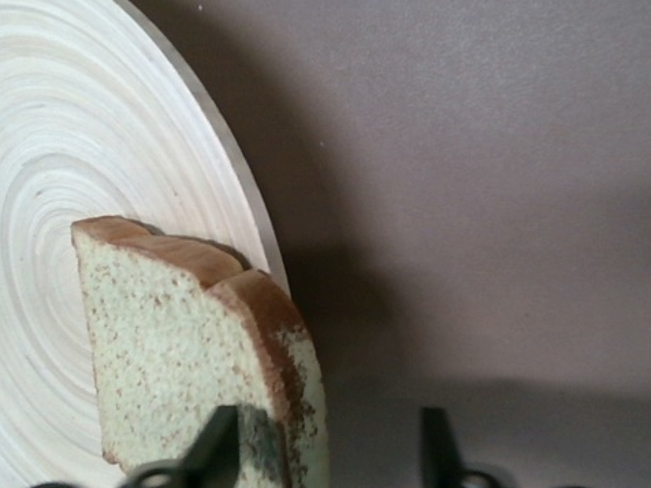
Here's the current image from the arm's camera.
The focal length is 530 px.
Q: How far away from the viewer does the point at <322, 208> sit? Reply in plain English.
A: The point at <322, 208> lies at roughly 20.0 centimeters from the camera.
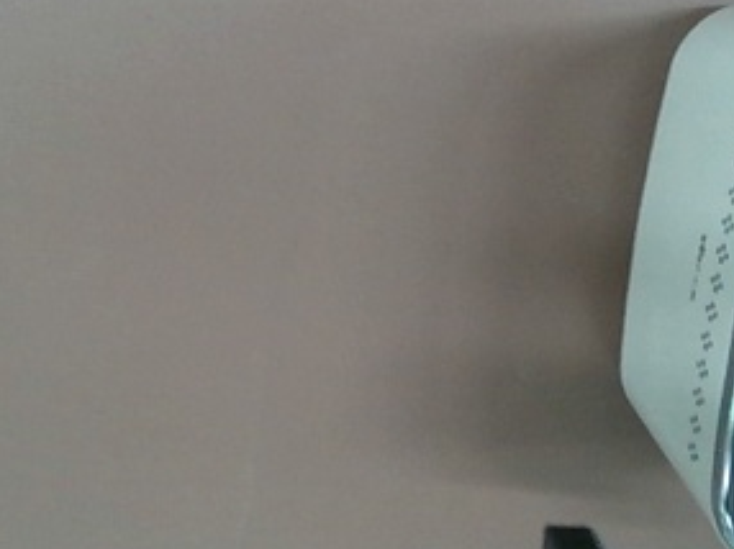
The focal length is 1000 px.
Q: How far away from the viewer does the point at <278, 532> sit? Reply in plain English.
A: The point at <278, 532> lies at roughly 62.3 centimeters from the camera.
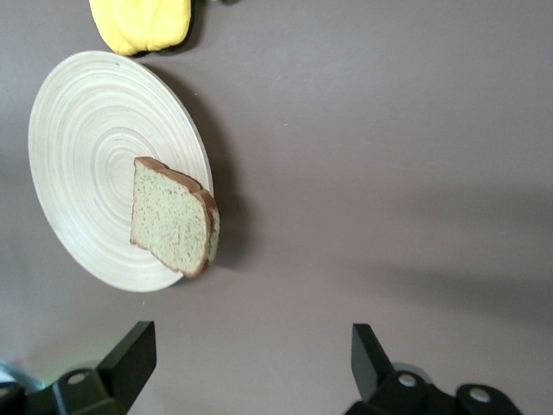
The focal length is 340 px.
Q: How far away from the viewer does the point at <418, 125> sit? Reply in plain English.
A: The point at <418, 125> lies at roughly 30.0 centimeters from the camera.
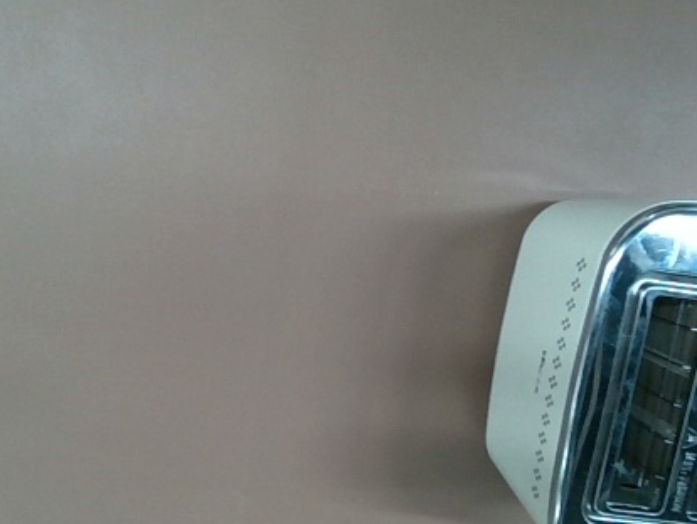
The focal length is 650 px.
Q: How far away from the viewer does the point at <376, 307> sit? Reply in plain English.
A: The point at <376, 307> lies at roughly 57.1 centimeters from the camera.
